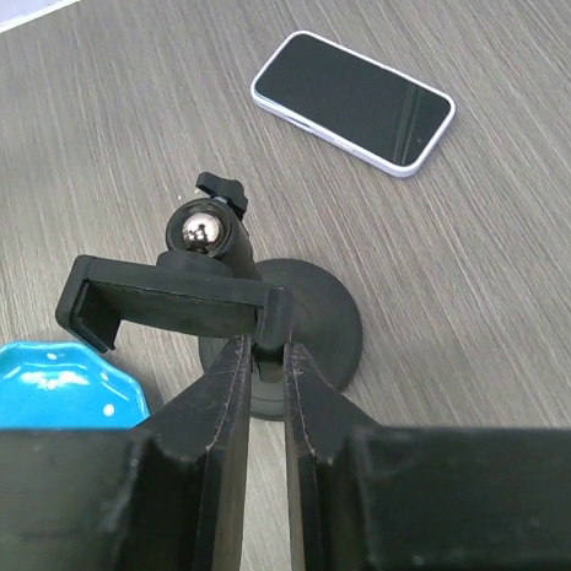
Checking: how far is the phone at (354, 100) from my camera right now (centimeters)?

The phone at (354, 100) sits about 36.9 cm away.

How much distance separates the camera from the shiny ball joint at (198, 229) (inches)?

It's about 6.8 in away.

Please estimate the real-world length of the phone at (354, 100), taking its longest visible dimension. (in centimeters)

Roughly 15.4 cm.

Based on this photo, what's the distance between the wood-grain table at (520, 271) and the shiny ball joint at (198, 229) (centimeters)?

About 24.9 cm, straight-line.

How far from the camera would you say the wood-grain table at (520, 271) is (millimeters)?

Roughly 327 mm.

